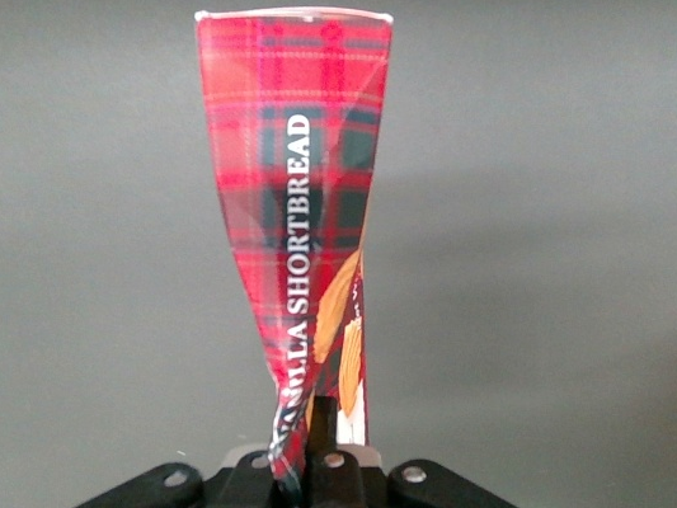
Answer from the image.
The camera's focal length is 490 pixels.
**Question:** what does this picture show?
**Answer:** a red tartan vanilla shortbread package is held upright by a black gripper in front of a plain grey background.

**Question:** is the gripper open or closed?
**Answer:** it's closed on the item it's holding.

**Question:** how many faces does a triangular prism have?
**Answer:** five faces

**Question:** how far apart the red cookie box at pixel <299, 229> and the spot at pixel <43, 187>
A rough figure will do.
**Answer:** About 56 cm

